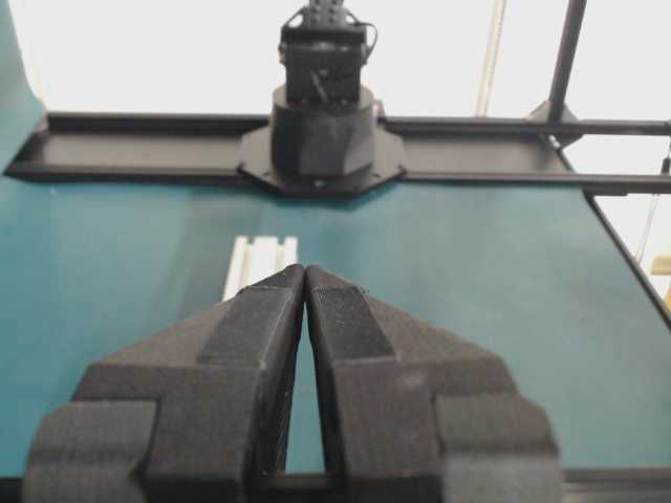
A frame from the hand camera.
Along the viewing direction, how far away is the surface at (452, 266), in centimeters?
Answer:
About 67.5 centimeters
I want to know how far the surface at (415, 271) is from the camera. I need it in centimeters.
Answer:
About 66.4 centimeters
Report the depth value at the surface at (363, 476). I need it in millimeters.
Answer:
About 87 millimeters
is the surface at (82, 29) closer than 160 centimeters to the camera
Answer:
Yes
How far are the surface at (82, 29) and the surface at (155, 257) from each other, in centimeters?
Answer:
About 63.3 centimeters
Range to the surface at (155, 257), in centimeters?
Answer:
About 68.0 centimeters
